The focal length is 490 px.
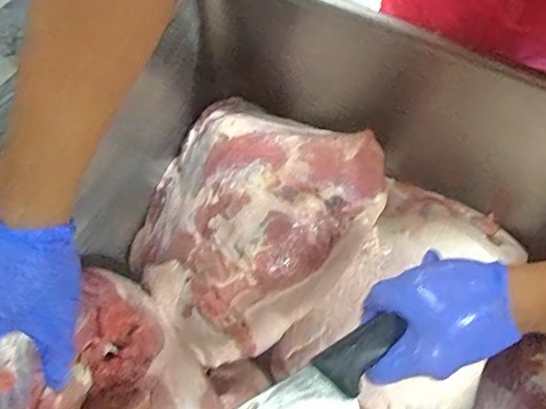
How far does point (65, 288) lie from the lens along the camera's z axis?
330mm

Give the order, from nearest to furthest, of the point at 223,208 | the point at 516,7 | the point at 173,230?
the point at 516,7
the point at 223,208
the point at 173,230

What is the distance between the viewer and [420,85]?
62.4 centimetres

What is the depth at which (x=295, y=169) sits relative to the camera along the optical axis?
0.481 meters

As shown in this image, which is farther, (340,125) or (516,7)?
(340,125)

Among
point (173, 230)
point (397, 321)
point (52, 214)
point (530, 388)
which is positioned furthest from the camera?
point (530, 388)

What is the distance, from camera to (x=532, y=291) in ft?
1.060

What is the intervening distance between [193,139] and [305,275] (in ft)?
0.822

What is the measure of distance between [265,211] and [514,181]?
37.5 centimetres

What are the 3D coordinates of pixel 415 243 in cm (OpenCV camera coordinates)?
(16.8, 4.6, 56.9)

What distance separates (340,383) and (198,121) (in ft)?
1.339

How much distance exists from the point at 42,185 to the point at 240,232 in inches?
7.94

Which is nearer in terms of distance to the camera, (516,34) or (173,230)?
(516,34)

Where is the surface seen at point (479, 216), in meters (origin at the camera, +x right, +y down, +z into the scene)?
(0.263, 0.015, 0.613)

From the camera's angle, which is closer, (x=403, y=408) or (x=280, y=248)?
(x=280, y=248)

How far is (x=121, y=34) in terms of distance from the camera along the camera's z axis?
297mm

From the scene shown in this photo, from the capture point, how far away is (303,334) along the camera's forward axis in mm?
587

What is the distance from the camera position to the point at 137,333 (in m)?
0.446

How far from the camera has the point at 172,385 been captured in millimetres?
421

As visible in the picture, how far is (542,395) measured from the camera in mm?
622

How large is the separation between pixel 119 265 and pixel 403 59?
458 millimetres

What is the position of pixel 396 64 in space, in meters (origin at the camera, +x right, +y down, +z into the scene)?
(0.158, -0.179, 0.619)

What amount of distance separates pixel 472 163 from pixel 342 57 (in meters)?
0.233
